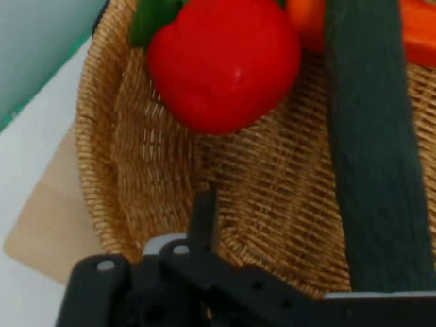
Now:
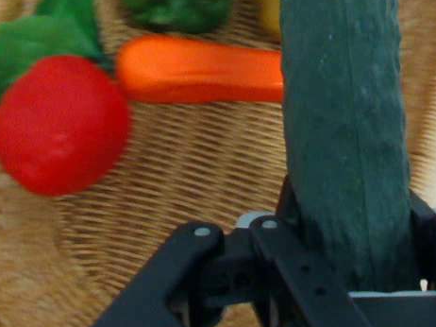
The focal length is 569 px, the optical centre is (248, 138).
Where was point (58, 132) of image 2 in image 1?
[233, 61]
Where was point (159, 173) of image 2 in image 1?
[310, 127]
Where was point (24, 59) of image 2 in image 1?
out of view
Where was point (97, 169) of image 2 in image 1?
[258, 110]
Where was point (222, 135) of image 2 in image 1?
hidden
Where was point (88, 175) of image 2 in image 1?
[249, 115]
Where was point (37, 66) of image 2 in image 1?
out of view
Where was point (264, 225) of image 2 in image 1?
on the gripper
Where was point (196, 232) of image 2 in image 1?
on the gripper
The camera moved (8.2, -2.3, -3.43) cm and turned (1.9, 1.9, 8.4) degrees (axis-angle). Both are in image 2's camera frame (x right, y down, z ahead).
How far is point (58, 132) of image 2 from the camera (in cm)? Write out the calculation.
Same point in image 1: (233, 61)
Lens distortion: small
Corrected for the turn = (233, 61) rotated by (-1.9, -1.9, -8.4) degrees = (205, 84)
Parallax in x = 205 - 58 = 147 px
Pixels from centre = 205 - 248 = -43 px
Depth = (focal length × move right - pixels from centre × move ahead) / parallax = (569 × 8.2 - (-43) × (-3.43)) / 147 = (4665.8 - 147.49) / 147 = 4518.31 / 147 = 30.7 cm
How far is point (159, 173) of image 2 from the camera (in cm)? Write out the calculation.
Same point in image 1: (310, 127)
Lens distortion: small
Corrected for the turn = (310, 127) rotated by (-1.9, -1.9, -8.4) degrees = (290, 138)
Parallax in x = 290 - 159 = 131 px
Pixels from centre = 290 - 248 = 42 px
Depth = (focal length × move right - pixels from centre × move ahead) / parallax = (569 × 8.2 - 42 × (-3.43)) / 131 = (4665.8 - (-144.06)) / 131 = 4809.86 / 131 = 36.7 cm
